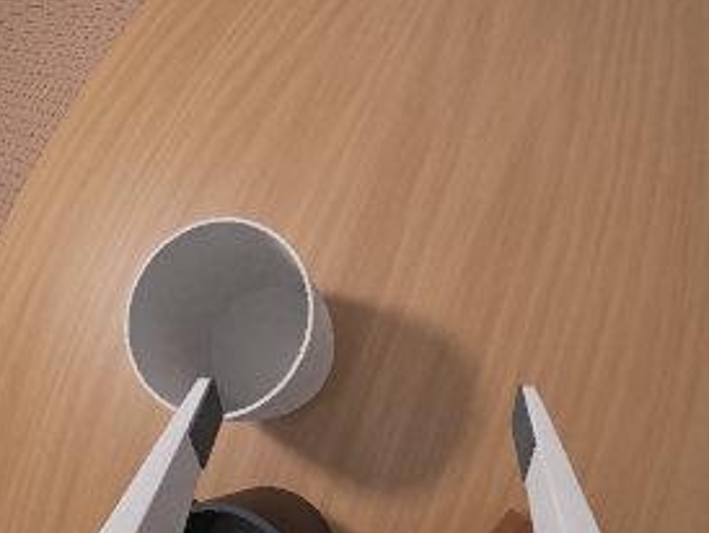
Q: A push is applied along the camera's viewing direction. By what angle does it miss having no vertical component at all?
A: about 70°
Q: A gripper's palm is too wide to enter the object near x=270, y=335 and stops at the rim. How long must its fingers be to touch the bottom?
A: about 90 mm
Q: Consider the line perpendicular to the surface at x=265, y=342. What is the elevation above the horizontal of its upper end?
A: about 90°
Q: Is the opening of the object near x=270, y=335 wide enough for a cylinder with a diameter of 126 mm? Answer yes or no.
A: no
